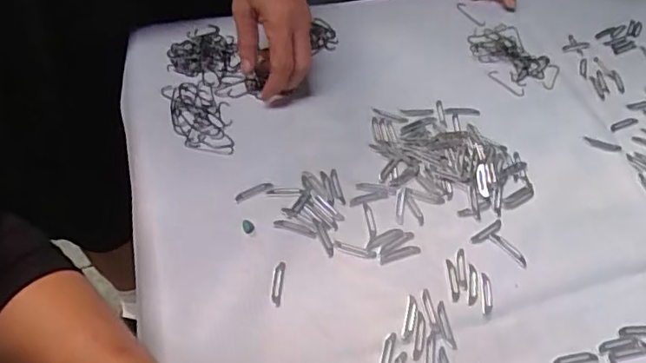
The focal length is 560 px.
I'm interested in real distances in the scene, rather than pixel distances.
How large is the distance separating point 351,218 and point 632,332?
0.711 feet

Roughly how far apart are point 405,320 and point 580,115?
26.8cm

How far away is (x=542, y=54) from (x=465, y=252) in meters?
0.258

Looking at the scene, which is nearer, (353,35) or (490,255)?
(490,255)

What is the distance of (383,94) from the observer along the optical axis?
21.16 inches

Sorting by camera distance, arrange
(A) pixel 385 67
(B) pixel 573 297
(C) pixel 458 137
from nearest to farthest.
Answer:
(B) pixel 573 297
(C) pixel 458 137
(A) pixel 385 67

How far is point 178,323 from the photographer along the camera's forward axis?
16.11 inches

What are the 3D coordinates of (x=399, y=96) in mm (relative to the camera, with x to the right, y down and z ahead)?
(73, -81, 534)

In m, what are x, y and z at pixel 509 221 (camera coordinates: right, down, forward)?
(0.150, 0.033, 0.452)

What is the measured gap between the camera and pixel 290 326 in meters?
0.396

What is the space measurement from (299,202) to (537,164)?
21.0 cm

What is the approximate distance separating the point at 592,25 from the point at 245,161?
15.49 inches

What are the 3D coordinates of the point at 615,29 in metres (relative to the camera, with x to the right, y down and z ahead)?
(0.308, -0.161, 0.591)

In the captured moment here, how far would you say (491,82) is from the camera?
554 mm

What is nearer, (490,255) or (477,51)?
(490,255)

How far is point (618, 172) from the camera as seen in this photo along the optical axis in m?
0.476

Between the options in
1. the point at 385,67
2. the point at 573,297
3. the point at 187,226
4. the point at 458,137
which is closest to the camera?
the point at 573,297

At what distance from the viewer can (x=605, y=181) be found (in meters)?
0.467

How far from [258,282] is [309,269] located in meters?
0.040

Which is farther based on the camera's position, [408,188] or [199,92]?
[199,92]

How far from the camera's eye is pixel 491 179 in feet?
1.559

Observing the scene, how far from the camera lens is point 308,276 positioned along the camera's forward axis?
1.373 ft

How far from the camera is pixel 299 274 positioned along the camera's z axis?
1.378 ft
